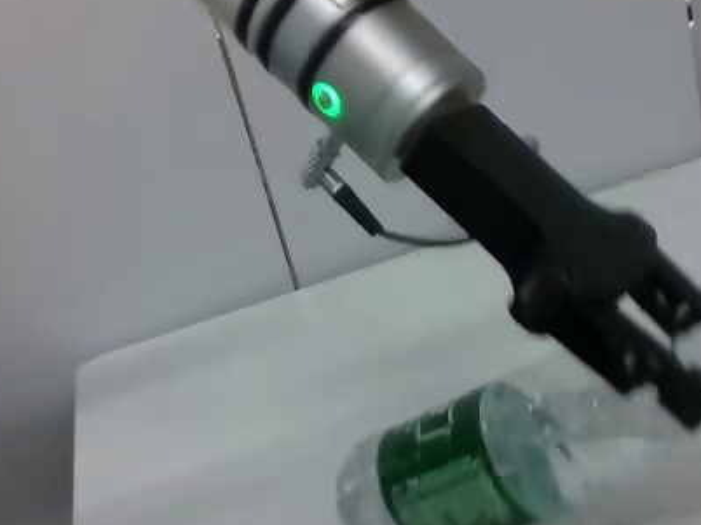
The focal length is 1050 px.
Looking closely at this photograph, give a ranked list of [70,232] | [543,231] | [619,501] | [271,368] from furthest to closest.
[70,232]
[271,368]
[619,501]
[543,231]

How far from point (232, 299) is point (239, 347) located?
0.372 ft

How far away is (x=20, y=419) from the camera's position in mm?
880

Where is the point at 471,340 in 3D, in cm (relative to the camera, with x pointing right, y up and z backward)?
(7.9, -5.2, -68.8)

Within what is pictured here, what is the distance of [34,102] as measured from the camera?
2.702 feet

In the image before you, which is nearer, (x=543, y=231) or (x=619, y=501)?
(x=543, y=231)

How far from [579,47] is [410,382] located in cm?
41.1

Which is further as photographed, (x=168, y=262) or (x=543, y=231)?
(x=168, y=262)

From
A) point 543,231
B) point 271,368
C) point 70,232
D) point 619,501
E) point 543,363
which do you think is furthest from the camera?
point 70,232

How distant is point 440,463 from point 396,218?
20.48 inches

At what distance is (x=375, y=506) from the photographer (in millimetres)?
435

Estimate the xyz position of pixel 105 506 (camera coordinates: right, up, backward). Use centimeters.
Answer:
(-13.6, -13.6, -59.7)

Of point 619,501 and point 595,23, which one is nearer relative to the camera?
point 619,501

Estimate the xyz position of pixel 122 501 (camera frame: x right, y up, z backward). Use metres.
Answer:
(-0.126, -0.133, -0.596)

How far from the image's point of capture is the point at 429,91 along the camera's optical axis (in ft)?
1.276

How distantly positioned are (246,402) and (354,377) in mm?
72

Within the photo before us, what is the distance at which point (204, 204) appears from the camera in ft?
2.881

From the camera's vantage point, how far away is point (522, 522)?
0.403m

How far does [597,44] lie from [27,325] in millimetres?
533

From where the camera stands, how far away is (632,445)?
0.411 meters

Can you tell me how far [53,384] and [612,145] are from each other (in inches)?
20.70

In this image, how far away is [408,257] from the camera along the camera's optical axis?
0.906m

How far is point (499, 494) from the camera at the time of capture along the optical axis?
0.397 metres
